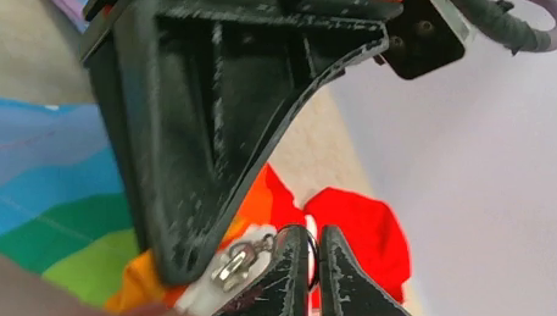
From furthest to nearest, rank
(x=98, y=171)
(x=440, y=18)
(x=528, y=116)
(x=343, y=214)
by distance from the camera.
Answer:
1. (x=528, y=116)
2. (x=343, y=214)
3. (x=98, y=171)
4. (x=440, y=18)

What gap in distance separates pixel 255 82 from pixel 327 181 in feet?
1.594

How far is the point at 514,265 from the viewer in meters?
0.649

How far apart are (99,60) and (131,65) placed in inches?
1.06

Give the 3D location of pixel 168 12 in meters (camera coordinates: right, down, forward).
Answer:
(-0.031, -0.042, 0.157)

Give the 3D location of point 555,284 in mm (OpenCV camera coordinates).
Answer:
(342, 157, 617)

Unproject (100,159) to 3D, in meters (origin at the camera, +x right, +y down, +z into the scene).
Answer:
(-0.089, 0.001, 0.278)

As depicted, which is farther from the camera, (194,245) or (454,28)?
(454,28)

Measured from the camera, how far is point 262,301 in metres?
0.090

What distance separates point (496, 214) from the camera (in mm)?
674

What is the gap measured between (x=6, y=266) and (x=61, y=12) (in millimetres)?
223

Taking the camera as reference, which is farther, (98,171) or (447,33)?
(98,171)

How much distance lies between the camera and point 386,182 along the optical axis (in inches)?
30.37

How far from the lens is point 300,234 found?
13.4 cm

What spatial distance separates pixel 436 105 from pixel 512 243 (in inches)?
8.73

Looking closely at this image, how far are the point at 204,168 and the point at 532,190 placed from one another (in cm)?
60.2

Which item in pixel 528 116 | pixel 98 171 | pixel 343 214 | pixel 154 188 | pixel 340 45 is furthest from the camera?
pixel 528 116

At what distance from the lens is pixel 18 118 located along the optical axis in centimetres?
29.8

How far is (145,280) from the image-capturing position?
15.8 cm

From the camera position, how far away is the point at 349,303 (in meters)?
0.089

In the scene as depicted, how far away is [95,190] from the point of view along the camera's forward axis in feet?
0.846

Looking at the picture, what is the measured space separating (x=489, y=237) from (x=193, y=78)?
1.982 feet
